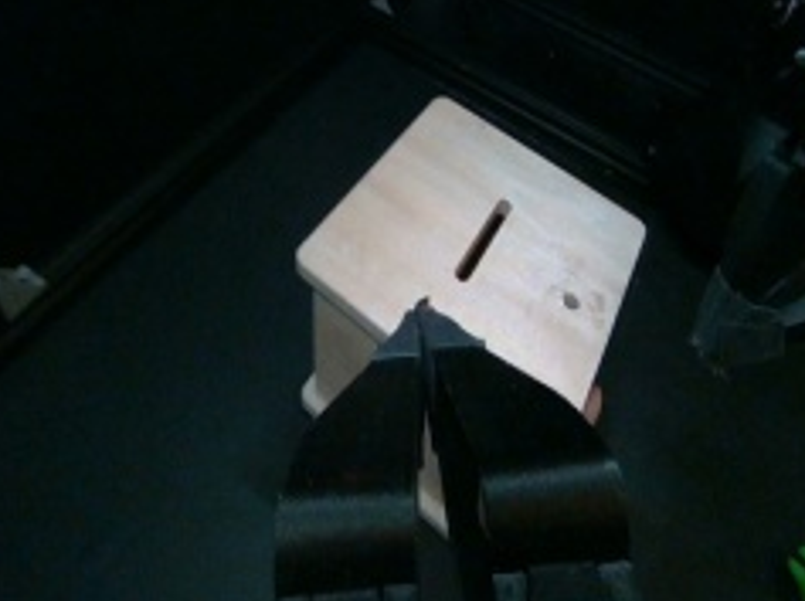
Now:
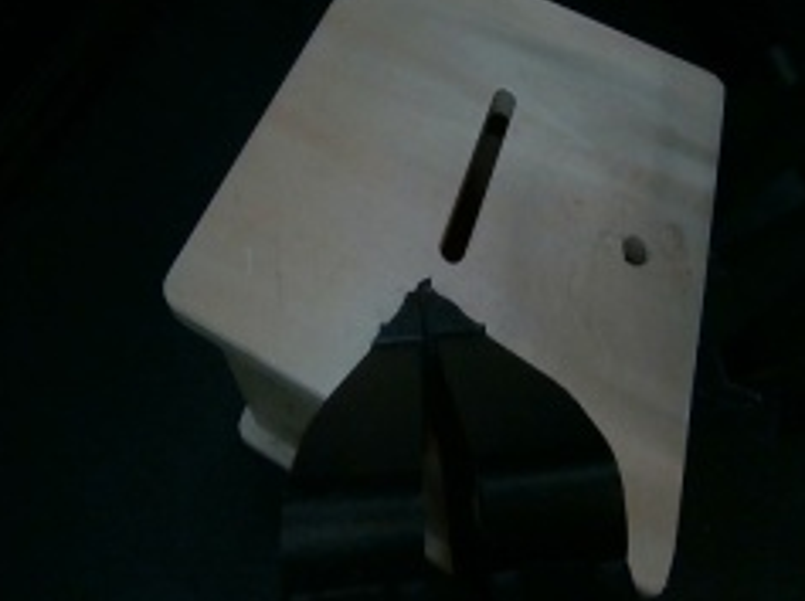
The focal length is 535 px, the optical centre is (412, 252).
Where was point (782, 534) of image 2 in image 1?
[682, 600]
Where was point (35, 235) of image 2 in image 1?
[176, 283]
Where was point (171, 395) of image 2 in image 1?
[252, 402]
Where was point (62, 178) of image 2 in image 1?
[197, 251]
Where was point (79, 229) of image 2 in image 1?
[204, 285]
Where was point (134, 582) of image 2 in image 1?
[213, 514]
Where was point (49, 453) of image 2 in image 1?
[168, 419]
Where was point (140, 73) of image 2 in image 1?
[256, 197]
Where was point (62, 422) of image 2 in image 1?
[179, 402]
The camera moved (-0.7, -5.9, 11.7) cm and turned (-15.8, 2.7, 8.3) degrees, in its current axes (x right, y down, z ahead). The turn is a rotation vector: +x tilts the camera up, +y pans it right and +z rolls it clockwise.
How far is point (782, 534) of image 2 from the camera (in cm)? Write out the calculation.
Match in image 1: (682, 600)
Lens distortion: small, but non-square pixels can throw off triangulation
Estimated depth ≈ 24.9 cm
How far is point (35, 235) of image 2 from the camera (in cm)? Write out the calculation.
Match in image 1: (176, 283)
Lens distortion: small
With the camera's turn undone = (176, 283) rotated by (15.8, -2.7, -8.3) degrees = (138, 171)
Shift in x = 138 - 35 = 103 px
Pixels from centre = 138 - 412 = -274 px
Depth = (focal length · move right - pixels from centre · move ahead) / shift = (535 · (-0.7) - (-274) · 11.7) / 103 = (-374.5 - (-3205.8)) / 103 = 2831.3 / 103 = 27.5 cm
